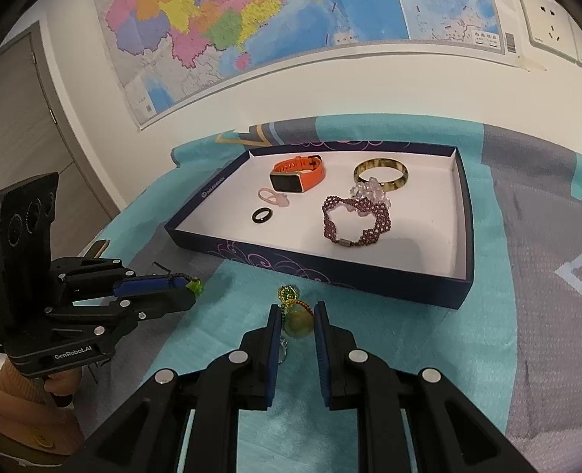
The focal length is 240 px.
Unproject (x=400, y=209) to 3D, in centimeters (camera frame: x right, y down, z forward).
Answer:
(10.1, -2.6, 20.6)

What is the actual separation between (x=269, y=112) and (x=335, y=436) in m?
0.455

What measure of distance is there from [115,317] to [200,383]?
0.082 meters

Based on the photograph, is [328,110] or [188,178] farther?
[188,178]

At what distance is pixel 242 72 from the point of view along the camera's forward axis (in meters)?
0.357

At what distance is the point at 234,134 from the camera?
44.7cm

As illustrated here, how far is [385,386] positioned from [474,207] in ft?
0.666

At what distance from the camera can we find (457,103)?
0.230m

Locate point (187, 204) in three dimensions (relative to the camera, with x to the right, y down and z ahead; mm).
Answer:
(-129, -41, 281)

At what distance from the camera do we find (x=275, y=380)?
73 millimetres

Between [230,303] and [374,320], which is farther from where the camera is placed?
[230,303]

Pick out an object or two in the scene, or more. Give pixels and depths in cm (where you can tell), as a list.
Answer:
- wall map (255, 32)
- yellow-green pendant (296, 323): 12.1 cm
- gold chain (288, 295)

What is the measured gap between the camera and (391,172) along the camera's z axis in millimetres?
254

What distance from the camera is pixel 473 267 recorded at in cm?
10.9

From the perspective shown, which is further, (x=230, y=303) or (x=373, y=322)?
(x=230, y=303)

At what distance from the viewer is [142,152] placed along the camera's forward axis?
72.1cm

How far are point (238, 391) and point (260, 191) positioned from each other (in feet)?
0.856

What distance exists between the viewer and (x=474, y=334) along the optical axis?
0.107 meters
